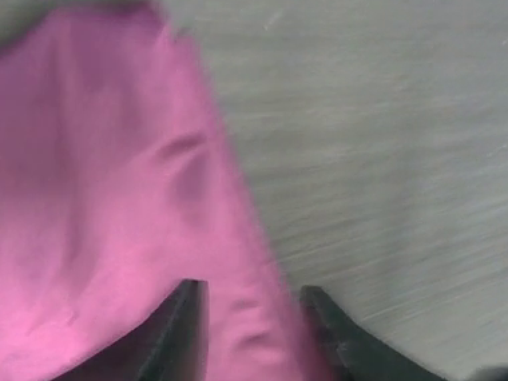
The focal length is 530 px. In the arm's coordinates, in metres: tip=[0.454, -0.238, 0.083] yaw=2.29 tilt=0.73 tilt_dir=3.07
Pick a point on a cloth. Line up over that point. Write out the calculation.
Cloth: pixel (26, 206)
Going straight down, the gripper lands at: (162, 221)
Error right in the image ≈ -0.046 m
Error up in the image ≈ 0.015 m
Image right, in the arm's axes = (cos(yaw), sin(yaw)) = (cos(2.29), sin(2.29)) = (-0.659, 0.752)
Image up, in the arm's axes = (-sin(yaw), cos(yaw)) = (-0.752, -0.659)
Move = error right × image right + error up × image up = -0.046 × (-0.659, 0.752) + 0.015 × (-0.752, -0.659) = (0.019, -0.044) m
New position = tip + move = (0.454, -0.238) + (0.019, -0.044) = (0.473, -0.282) m
Distance to move = √(0.019² + (-0.044)²) = 0.048 m
Lined up to begin with (within 0.02 m)? 0.048 ≥ 0.02, so no
